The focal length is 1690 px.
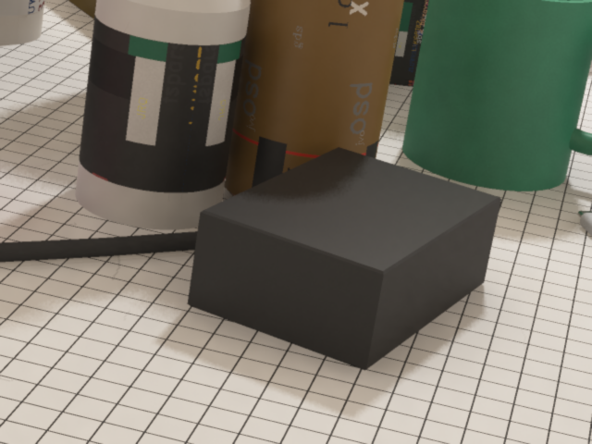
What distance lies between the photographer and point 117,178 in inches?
24.78

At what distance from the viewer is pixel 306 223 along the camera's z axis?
56.5 cm

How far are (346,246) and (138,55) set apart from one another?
11.8cm

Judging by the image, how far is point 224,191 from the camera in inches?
26.95

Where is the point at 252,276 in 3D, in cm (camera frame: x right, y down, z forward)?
(-1.4, 1.8, 55.8)

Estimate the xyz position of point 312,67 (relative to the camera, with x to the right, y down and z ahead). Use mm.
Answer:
(6, -58, 635)

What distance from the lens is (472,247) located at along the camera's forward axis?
0.607 meters

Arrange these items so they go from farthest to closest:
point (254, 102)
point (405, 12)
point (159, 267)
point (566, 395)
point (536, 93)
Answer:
point (405, 12) > point (536, 93) > point (254, 102) > point (159, 267) > point (566, 395)

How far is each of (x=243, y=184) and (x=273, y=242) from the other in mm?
112

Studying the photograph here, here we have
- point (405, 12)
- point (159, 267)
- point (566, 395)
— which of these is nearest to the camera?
point (566, 395)

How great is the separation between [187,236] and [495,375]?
5.06 inches

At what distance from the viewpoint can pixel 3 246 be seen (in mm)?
582

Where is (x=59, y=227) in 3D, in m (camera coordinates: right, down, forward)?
(-0.087, 0.002, 0.623)

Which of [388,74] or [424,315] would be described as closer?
[424,315]

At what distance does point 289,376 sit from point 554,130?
24.9 cm

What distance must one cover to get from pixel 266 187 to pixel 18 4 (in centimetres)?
28.5

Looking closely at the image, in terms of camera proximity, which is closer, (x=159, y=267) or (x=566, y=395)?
(x=566, y=395)

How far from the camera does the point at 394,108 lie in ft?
2.731

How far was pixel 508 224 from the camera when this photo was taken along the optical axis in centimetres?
70.0

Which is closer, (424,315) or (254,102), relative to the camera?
(424,315)

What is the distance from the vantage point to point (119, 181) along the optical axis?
0.630 metres

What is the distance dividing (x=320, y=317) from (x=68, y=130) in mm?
218

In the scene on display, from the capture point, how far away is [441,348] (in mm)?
573
